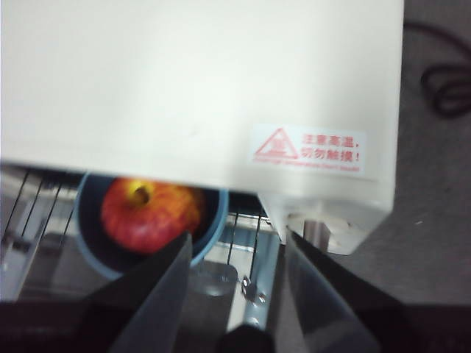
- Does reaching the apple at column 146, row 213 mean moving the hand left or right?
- That's left.
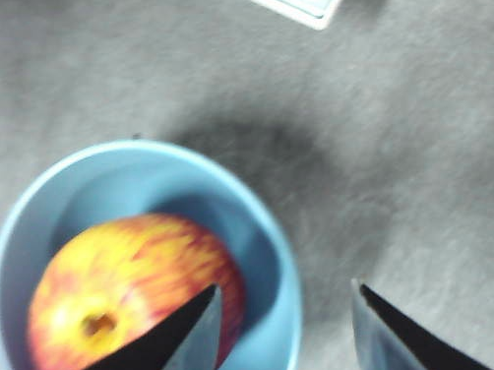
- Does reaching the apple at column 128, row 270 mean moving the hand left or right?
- That's left.
